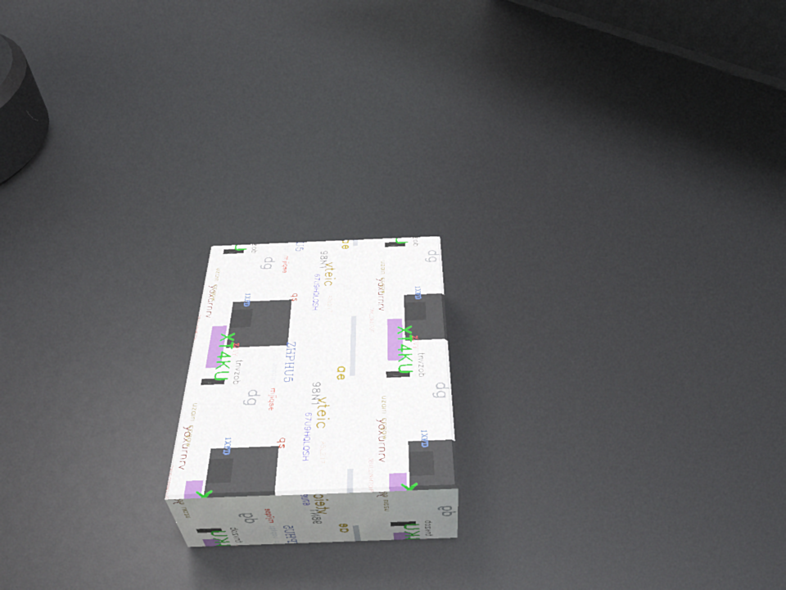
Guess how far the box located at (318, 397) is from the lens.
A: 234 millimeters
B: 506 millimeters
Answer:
A: 234 millimeters
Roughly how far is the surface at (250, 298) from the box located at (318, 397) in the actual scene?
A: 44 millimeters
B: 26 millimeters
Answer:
A: 44 millimeters
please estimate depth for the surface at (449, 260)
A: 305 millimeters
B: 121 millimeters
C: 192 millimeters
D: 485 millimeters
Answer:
A: 305 millimeters
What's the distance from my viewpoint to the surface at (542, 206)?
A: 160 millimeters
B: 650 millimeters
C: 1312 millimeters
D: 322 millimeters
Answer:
D: 322 millimeters
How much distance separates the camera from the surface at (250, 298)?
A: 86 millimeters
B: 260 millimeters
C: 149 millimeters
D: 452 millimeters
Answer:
B: 260 millimeters
